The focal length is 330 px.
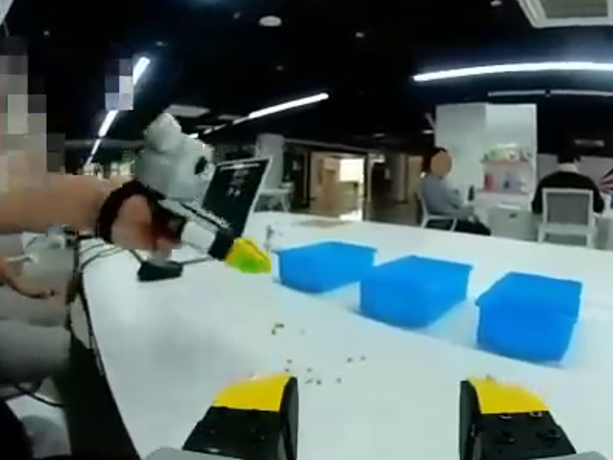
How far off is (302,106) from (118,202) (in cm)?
475.3

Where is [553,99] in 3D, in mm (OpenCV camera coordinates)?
(3590, -2018, 3588)

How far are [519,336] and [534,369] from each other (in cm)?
4.3

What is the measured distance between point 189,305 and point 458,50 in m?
3.67

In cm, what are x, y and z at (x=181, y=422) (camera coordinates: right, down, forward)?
(-11.0, 15.2, 22.0)

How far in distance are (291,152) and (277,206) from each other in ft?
2.71

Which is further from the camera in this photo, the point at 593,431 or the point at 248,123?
the point at 248,123

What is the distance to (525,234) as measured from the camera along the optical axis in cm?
261.4

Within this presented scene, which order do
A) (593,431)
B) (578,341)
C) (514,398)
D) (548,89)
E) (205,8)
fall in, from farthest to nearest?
(548,89) > (205,8) > (578,341) > (593,431) > (514,398)

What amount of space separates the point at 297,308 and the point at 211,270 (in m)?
0.28

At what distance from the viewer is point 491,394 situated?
82mm

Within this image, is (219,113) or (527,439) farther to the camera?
(219,113)

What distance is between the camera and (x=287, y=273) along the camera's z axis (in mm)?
585

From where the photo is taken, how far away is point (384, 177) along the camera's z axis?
443.7 centimetres

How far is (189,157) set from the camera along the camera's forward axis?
0.32 m

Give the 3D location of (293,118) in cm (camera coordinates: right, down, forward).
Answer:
(-24.2, -166.0, 472.9)

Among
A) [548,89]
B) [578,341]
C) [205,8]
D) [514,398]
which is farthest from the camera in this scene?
[548,89]

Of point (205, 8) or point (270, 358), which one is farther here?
point (205, 8)

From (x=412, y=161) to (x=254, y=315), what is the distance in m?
4.30

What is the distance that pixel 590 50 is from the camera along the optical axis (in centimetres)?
195.9

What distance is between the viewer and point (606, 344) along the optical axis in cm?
25.5

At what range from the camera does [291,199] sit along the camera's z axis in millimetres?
4827

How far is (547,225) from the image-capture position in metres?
2.11
